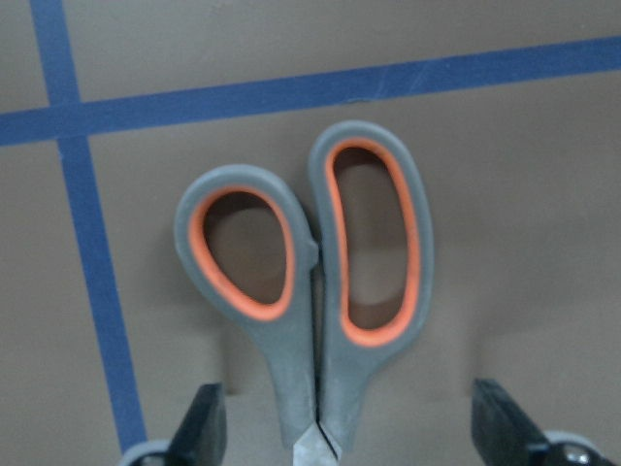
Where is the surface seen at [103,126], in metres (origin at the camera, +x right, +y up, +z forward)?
(-0.068, 0.035, 0.147)

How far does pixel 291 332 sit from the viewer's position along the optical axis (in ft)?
0.496

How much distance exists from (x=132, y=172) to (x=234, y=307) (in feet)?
0.184

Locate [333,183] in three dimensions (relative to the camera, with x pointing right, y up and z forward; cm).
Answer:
(0.7, 1.7, 14.6)

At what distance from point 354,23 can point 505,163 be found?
66 mm

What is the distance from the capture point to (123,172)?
14.9 centimetres

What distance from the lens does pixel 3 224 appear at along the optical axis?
15.2cm

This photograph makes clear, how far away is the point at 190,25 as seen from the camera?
0.143m

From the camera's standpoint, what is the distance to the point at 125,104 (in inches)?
5.75

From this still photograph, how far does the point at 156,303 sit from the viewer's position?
156mm

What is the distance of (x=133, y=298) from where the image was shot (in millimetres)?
155

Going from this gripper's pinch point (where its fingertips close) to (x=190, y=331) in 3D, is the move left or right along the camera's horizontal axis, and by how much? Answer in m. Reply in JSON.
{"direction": "left", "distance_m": 0.054}

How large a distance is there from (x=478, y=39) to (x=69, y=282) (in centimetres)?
15.8

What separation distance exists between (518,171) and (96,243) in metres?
0.143

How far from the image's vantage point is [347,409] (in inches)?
6.12

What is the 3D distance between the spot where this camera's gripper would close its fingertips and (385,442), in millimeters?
22

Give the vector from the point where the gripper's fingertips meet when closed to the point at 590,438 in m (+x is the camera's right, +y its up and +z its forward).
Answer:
(0.088, -0.015, 0.000)

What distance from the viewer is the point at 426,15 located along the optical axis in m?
0.142

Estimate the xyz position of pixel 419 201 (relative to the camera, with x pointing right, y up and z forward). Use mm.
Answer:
(36, 11, 149)

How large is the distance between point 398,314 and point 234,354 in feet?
0.193

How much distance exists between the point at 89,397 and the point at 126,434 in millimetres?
19
